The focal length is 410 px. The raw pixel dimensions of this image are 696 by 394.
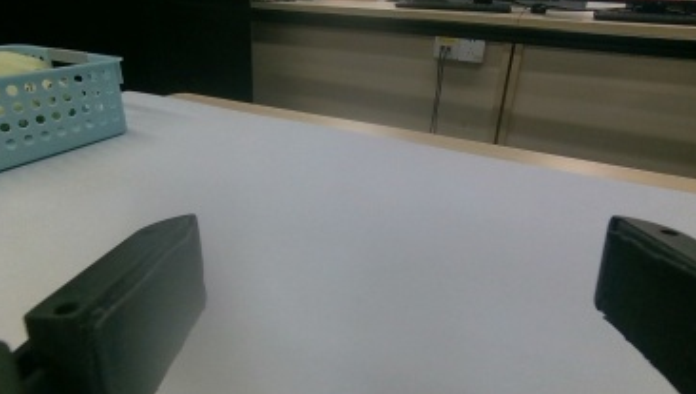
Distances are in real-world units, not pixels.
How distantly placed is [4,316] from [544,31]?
1392 mm

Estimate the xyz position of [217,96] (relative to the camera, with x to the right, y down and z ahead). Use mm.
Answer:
(-454, -353, 1462)

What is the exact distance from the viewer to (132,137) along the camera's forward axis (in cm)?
47.8

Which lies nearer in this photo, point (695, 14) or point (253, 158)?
point (253, 158)

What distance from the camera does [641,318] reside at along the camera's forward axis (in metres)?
0.076

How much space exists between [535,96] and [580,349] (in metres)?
1.346

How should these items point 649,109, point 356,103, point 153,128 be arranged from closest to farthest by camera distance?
point 153,128 → point 649,109 → point 356,103

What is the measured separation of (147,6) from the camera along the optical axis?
1.256 meters

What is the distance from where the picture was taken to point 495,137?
4.877ft

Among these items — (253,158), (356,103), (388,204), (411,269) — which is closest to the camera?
(411,269)

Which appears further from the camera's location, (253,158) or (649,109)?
(649,109)

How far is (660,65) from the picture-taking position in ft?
3.914

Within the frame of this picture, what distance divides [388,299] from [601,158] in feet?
4.669

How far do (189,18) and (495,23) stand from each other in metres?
0.969

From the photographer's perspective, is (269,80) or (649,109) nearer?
(649,109)

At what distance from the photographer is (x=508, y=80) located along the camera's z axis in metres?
1.390

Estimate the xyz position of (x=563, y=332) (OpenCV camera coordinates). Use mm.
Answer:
(117, 73, 219)

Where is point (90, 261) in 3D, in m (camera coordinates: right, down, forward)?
(-0.165, 0.042, 0.269)

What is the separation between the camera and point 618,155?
4.405 feet

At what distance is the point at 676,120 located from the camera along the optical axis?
48.48 inches

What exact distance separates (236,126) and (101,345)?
1.576 ft

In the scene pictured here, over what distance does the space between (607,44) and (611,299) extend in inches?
54.31

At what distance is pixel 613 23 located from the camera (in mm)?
1130
